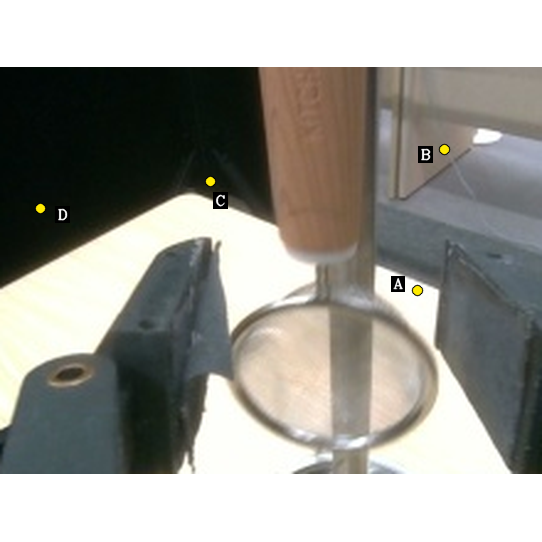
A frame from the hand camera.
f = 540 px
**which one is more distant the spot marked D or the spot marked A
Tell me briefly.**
The spot marked D is further.

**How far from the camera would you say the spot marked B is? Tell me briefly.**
About 222 cm.

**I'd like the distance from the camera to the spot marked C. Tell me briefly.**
It's about 164 cm away.

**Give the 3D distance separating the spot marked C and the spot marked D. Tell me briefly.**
About 58 cm.

